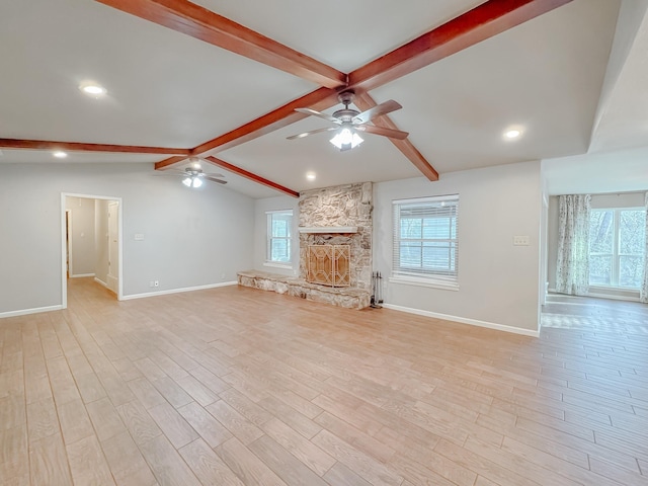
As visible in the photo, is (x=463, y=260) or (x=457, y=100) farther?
(x=463, y=260)

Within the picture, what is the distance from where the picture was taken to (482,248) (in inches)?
176

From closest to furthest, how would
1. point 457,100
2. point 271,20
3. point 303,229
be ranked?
point 271,20 < point 457,100 < point 303,229

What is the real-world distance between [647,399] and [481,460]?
196 cm

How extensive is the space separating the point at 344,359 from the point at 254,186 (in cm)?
527

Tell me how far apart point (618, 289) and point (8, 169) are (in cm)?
1229

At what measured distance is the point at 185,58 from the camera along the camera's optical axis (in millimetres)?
2238

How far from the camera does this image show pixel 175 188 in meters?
6.78

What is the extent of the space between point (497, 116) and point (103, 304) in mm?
7255

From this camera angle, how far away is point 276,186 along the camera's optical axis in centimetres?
674

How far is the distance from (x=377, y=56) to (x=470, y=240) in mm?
3339

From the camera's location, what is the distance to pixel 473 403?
8.00 ft

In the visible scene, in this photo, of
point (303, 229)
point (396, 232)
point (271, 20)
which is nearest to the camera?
point (271, 20)

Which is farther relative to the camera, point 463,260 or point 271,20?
point 463,260

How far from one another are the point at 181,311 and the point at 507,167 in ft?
19.3

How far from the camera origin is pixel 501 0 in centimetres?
169

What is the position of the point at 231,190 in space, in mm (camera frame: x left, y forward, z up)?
(2549, 7883, 1435)

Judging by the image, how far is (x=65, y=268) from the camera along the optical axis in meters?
5.41

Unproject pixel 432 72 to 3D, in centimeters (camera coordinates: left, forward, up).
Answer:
(-96, 252, 150)

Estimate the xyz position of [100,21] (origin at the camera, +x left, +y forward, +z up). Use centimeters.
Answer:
(137, 176, 136)

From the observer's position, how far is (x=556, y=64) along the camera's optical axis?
2.28 metres

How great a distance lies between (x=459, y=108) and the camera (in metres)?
3.03

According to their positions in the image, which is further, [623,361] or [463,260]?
[463,260]
